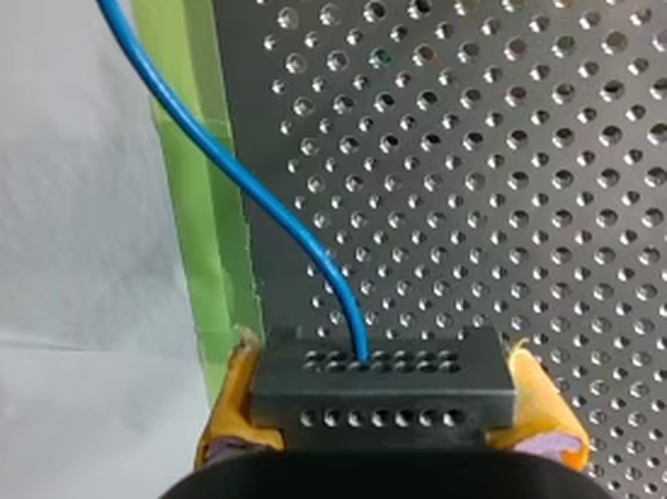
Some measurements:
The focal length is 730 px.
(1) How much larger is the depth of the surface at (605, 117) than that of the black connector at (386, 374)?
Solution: 20.7 centimeters.
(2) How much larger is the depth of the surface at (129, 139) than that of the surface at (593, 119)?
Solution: 6.9 centimeters.
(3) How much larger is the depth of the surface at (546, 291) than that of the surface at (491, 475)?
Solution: 28.8 centimeters.
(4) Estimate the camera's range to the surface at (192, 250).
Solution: 41.0 centimeters.
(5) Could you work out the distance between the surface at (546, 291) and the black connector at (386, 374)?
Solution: 27.4 centimeters.
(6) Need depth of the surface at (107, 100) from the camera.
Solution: 38.3 centimeters.
